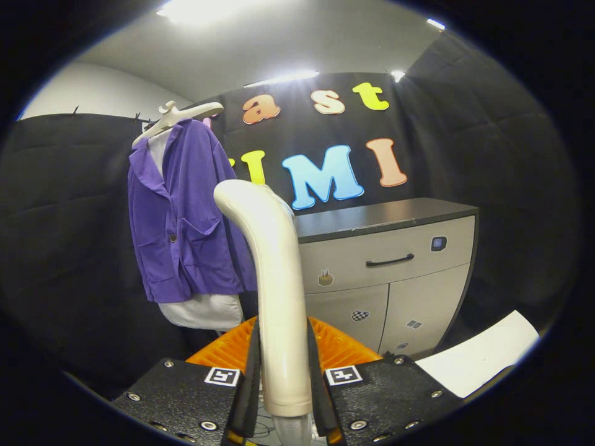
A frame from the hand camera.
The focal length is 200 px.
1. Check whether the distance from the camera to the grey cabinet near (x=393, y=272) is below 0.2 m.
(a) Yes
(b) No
(b) No
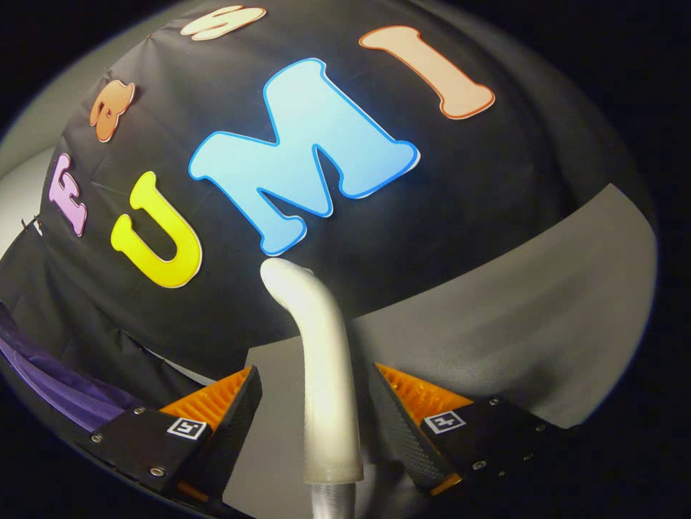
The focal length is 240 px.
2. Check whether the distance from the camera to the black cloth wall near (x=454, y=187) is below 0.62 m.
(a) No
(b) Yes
(b) Yes
